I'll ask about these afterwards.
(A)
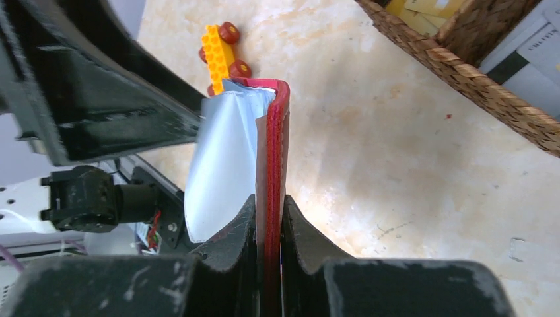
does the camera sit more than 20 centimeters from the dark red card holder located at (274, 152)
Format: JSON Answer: {"answer": false}
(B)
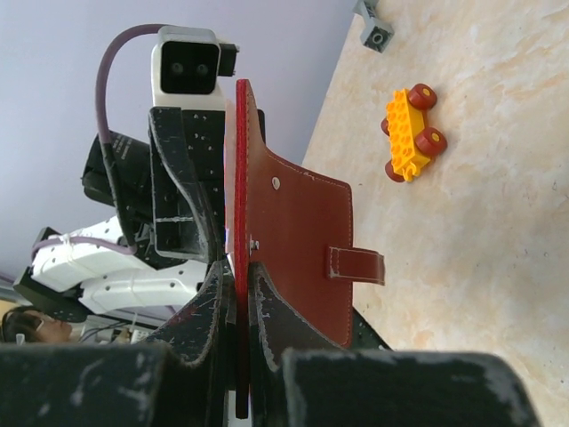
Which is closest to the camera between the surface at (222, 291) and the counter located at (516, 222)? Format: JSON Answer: {"answer": "surface at (222, 291)"}
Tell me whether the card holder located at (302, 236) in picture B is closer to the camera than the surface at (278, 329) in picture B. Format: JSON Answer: {"answer": false}
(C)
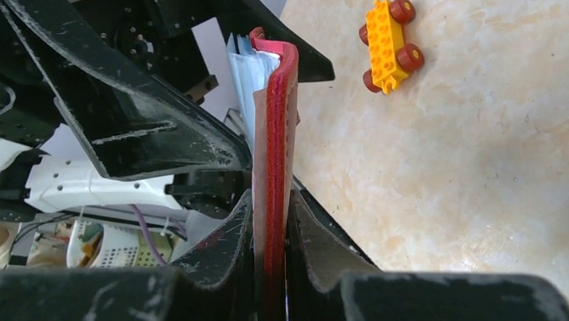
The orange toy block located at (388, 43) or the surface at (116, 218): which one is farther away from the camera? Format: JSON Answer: {"answer": "surface at (116, 218)"}
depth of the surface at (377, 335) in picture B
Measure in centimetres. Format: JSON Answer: {"answer_cm": 39.5}
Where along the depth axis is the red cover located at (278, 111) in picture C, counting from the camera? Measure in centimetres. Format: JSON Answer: {"answer_cm": 8.6}
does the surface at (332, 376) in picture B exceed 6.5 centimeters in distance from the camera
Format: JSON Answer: {"answer": false}
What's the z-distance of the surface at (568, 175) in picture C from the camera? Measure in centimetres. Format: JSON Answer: {"answer_cm": 24.0}
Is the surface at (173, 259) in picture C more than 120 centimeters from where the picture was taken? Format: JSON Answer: {"answer": false}
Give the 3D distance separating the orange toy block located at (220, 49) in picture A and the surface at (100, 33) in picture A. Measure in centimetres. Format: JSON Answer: {"answer_cm": 18.7}
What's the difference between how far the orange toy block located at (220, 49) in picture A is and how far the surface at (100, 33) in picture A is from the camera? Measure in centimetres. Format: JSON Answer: {"answer_cm": 17.3}
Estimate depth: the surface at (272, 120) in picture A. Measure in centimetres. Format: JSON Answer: {"answer_cm": 8.9}
